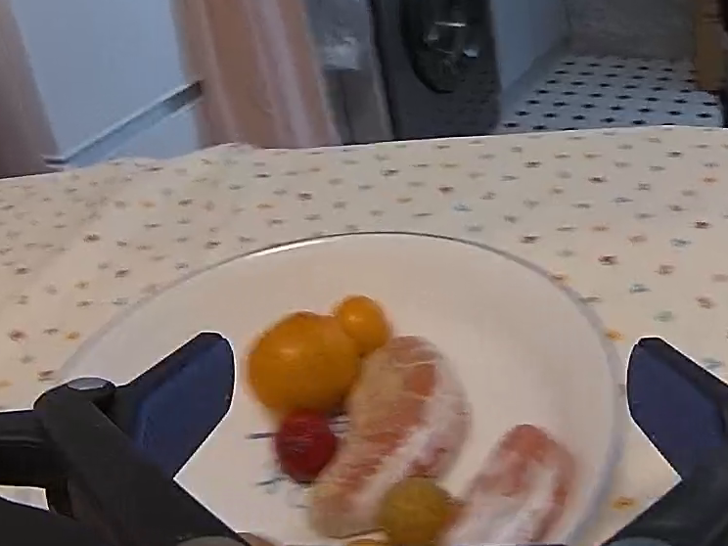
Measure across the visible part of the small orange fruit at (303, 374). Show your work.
Physical size: about 3.6 cm
Edges: (300, 312), (306, 409)
Size in the image = sqrt((306 - 300)^2 + (409 - 312)^2) = 97 px
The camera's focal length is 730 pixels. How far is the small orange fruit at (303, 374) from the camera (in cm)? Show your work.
Depth = focal length * physical size / size in the image = 730 * 3.6 / 97 = 27.1 cm
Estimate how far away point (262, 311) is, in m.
0.305
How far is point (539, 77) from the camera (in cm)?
257.6
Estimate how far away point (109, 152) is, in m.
1.082
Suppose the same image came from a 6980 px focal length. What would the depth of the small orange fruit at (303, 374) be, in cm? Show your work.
Depth = focal length * physical size / size in the image = 6980 * 3.6 / 97 = 259.1 cm
